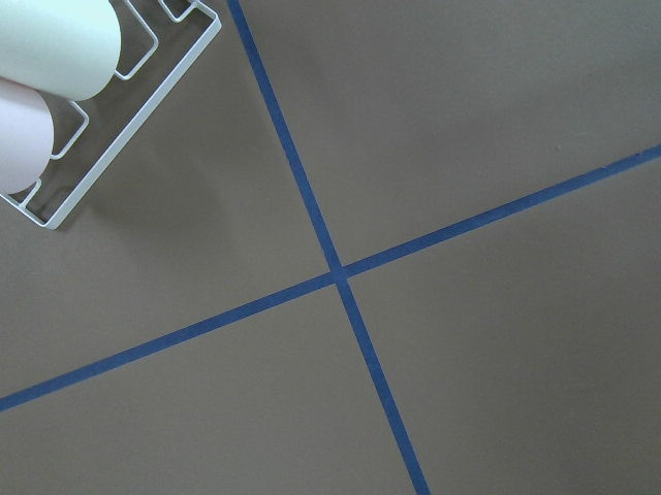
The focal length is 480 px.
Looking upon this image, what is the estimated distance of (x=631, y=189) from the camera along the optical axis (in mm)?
390

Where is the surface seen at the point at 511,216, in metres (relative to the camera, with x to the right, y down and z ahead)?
(0.146, -0.028, 0.389)

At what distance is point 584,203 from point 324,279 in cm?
21.9

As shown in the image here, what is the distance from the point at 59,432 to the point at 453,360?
1.029 ft

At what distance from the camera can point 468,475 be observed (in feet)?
1.198

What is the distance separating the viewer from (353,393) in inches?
14.73

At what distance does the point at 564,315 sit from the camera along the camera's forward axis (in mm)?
378

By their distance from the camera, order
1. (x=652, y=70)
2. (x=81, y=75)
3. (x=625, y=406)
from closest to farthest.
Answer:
(x=81, y=75), (x=625, y=406), (x=652, y=70)

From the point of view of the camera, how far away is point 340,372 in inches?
14.81

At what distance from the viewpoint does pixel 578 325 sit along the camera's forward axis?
37.7cm

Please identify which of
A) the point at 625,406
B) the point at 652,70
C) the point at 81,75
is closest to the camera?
the point at 81,75

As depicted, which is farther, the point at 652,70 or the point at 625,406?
the point at 652,70

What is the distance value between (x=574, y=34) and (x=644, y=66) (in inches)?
2.53

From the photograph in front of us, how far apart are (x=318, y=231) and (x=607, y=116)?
258 mm

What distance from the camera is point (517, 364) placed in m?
0.374

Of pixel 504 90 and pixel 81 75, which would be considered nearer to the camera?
pixel 81 75

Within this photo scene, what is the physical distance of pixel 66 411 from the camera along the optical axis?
1.234 ft

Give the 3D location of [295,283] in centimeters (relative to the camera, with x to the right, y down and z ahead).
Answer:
(-2.8, 2.6, 38.5)

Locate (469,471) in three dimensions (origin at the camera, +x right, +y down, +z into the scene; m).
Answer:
(0.105, 0.169, 0.365)

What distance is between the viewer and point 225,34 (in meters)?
0.412

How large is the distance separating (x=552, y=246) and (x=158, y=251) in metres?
0.317

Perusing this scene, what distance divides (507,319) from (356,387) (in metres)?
0.130

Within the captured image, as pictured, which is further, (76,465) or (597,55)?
(597,55)
